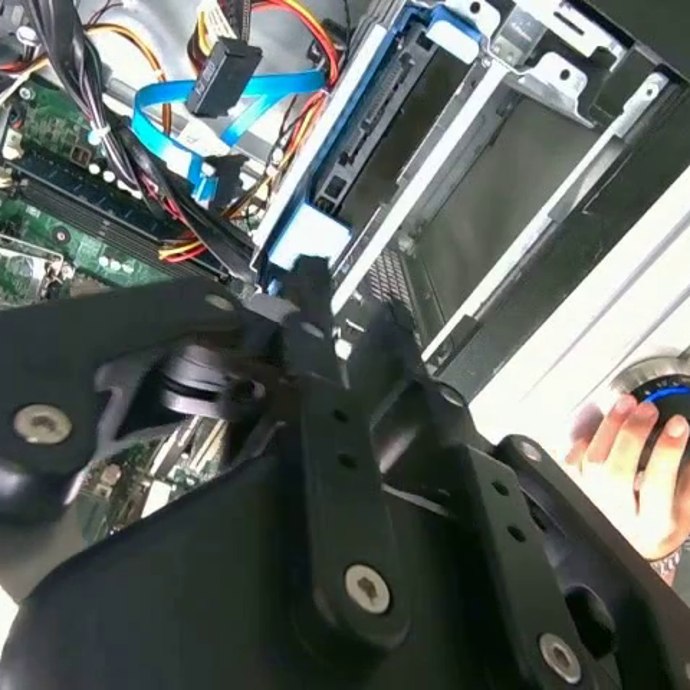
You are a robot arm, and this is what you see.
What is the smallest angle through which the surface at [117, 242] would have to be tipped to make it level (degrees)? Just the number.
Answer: 31
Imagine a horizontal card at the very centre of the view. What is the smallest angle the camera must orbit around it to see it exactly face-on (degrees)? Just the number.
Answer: 32
